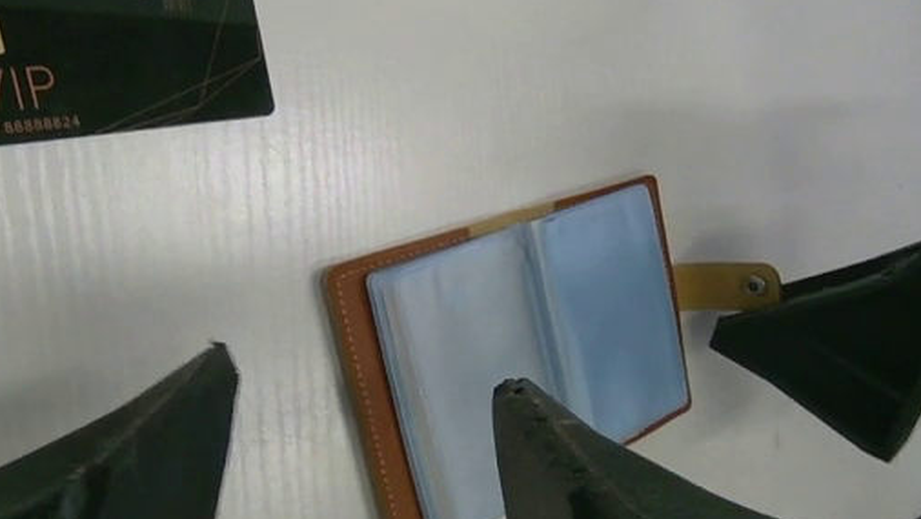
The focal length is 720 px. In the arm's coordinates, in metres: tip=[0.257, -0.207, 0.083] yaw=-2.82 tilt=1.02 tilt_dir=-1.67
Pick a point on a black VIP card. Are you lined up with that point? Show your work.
Black VIP card: pixel (64, 28)
Spot straight below the gripper: (237, 373)
Gap right in the image ≈ -0.048 m
Gap up in the image ≈ 0.089 m
Image right, in the arm's axes = (cos(yaw), sin(yaw)) = (cos(-2.82), sin(-2.82)) = (-0.949, -0.316)
Image up, in the arm's axes = (-sin(yaw), cos(yaw)) = (0.316, -0.949)
Move = gap right · image right + gap up · image up = -0.048 · (-0.949, -0.316) + 0.089 · (0.316, -0.949) = (0.074, -0.069) m
New position = tip + move = (0.257, -0.207) + (0.074, -0.069) = (0.331, -0.276) m
Length of the move = √(0.074² + (-0.069)²) = 0.101 m
Lined up (within 0.02 m)? 0.101 ≥ 0.02, so no
